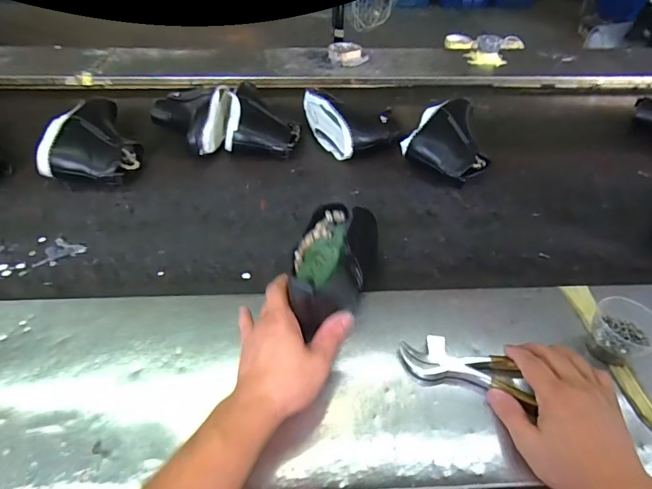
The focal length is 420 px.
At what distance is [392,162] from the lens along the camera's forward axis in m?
0.809

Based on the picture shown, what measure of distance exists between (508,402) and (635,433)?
5.04 inches

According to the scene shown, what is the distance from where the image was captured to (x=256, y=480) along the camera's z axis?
1.176 feet

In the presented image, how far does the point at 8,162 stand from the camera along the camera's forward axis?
76.7 cm

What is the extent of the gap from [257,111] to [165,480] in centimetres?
68.2

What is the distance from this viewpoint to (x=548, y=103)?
3.428 feet

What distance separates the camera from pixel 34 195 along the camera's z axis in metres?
0.729

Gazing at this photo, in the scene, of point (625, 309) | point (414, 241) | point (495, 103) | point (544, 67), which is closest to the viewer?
point (625, 309)

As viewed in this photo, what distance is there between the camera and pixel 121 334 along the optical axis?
47.2 centimetres

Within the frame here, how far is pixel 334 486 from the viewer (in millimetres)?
361

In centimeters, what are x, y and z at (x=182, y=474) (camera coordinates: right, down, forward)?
(-10.1, 16.2, 29.7)

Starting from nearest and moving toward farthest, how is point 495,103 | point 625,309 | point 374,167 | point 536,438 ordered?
1. point 536,438
2. point 625,309
3. point 374,167
4. point 495,103

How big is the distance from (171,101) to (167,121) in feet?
0.132

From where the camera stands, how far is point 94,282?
573 mm

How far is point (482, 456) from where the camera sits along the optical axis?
38.4 cm

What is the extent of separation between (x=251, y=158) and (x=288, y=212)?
0.183 metres

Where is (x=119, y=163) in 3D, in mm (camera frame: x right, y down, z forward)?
(-358, -139, 730)

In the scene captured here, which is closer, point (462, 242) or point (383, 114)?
point (462, 242)

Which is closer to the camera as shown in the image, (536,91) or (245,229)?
(245,229)

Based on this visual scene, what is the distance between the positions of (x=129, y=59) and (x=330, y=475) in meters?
1.077

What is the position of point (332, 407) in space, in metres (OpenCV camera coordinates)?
(0.007, 0.163, 0.423)

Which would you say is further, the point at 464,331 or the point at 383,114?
the point at 383,114

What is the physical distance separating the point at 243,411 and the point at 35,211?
1.906 ft
